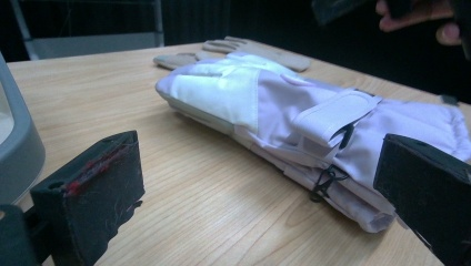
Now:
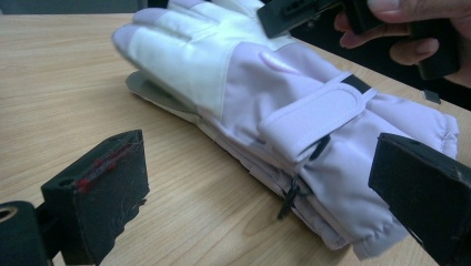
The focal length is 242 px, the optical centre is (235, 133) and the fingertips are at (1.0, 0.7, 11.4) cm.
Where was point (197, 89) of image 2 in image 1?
[233, 110]
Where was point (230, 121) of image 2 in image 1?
[265, 132]
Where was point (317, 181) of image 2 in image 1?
[349, 165]
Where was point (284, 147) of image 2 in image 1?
[316, 135]
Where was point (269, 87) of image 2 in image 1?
[293, 100]
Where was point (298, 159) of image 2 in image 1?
[330, 143]
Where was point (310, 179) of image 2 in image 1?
[343, 165]
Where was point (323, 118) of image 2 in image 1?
[344, 112]
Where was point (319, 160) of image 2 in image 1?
[347, 147]
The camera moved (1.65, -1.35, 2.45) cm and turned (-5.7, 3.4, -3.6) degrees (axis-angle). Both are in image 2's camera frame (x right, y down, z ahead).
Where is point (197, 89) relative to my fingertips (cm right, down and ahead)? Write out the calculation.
Same point in image 1: (233, 110)
Lens distortion: small
Without the rotation = (233, 110) rotated by (5.7, -3.4, 3.6) degrees = (221, 85)
Parallax in x = 221 - 197 = 24 px
Pixels from centre = 221 - 235 = -14 px
Depth = (focal length * move right - pixels from centre * move ahead) / parallax = (242 * 1.65 - (-14) * 2.45) / 24 = (399.3 - (-34.3)) / 24 = 433.6 / 24 = 18.1 cm
Right of the camera = (x - centre x) * depth / focal length = (197 - 235) * 18.1 / 242 = -2.8 cm
Down from the camera = (y - centre y) * depth / focal length = (89 - 133) * 18.1 / 242 = -3.3 cm
Offset = (right, down, depth) - fingertips = (-2.8, -3.3, 18.1) - (1.0, 0.7, 11.4) = (-3.8, -4.0, 6.7) cm
Between the fingers? no
